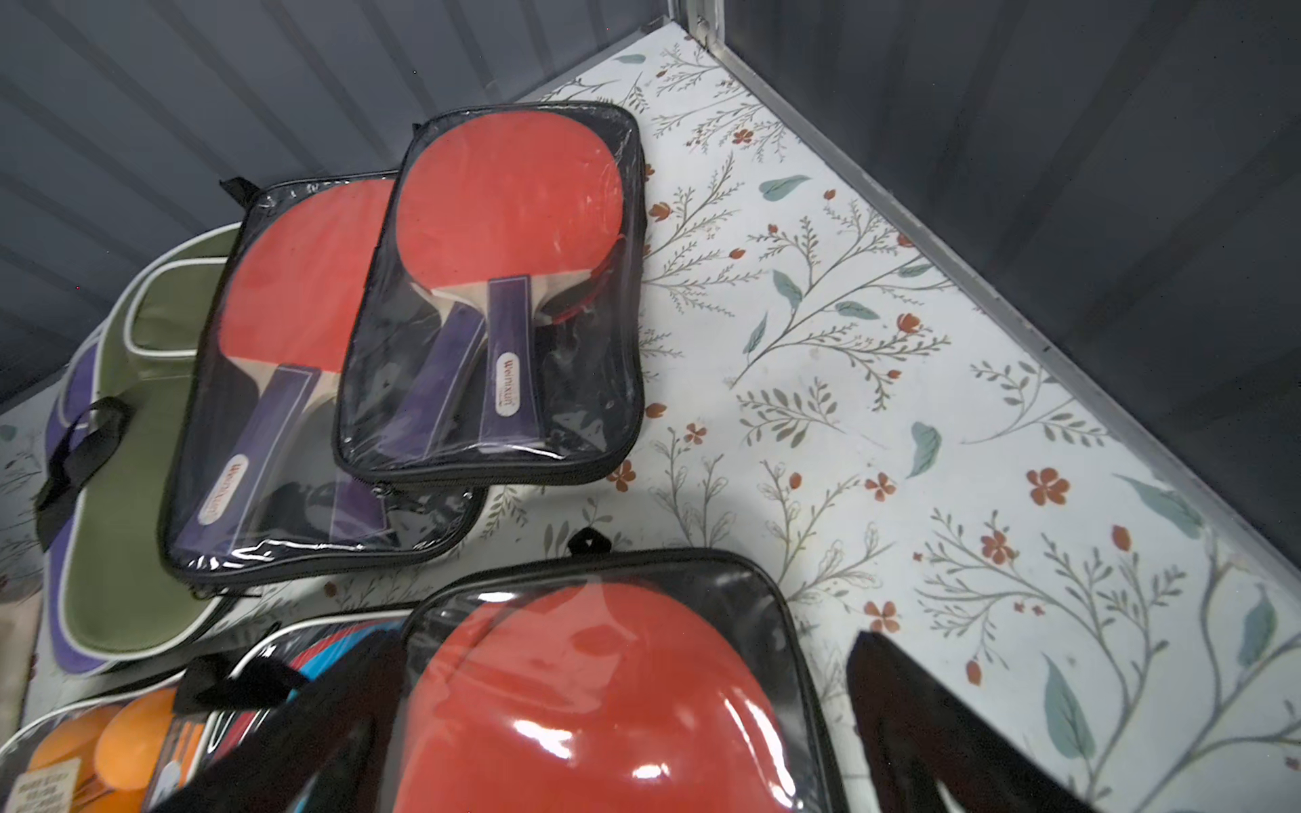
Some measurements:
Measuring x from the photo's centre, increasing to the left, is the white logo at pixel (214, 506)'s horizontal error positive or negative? Positive
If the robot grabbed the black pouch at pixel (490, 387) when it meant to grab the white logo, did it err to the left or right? Right
